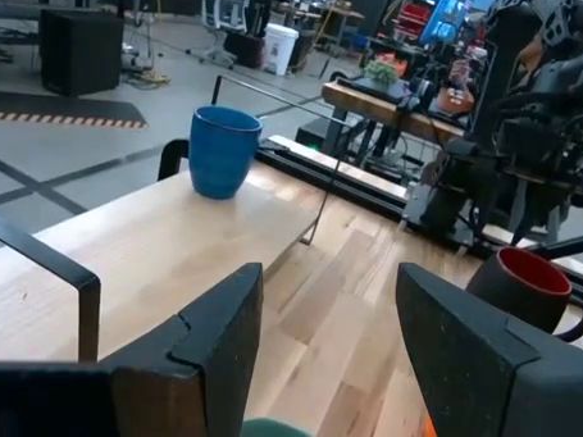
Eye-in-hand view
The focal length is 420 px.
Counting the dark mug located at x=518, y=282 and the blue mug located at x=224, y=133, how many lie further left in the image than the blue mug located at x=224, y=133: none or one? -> none
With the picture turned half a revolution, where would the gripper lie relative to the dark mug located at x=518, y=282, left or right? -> right
